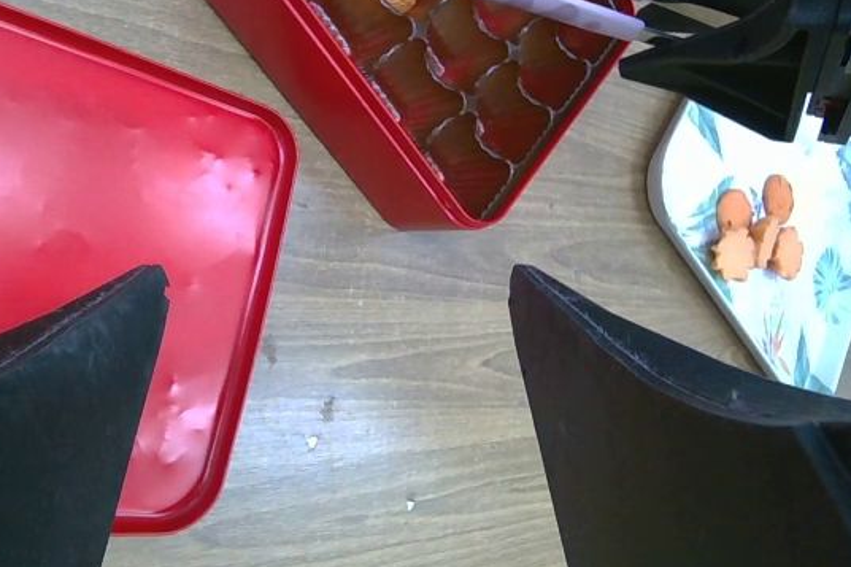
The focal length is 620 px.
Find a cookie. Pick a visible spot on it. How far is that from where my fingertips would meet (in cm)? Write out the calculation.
Where the fingertips would meet: pixel (333, 279), depth ~ 14.9 cm
Cookie: pixel (777, 197), depth ~ 52.0 cm
Ahead = object depth - fingertip depth = 52.0 - 14.9 = 37.1 cm
Right of the fingertips ~ 36.0 cm
Down from the fingertips ~ -2.2 cm
Distance = sqrt(ahead**2 + right**2 + down**2) = sqrt(37.1**2 + 36.0**2 + (-2.2)**2) = 51.7 cm
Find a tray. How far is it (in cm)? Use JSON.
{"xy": [797, 321], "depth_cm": 54.0}
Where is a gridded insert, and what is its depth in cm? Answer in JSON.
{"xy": [477, 78], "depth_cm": 32.8}
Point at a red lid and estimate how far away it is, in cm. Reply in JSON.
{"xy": [32, 161], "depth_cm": 24.1}
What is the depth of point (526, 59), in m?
0.351
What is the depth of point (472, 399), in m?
0.349
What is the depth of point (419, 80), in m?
0.302
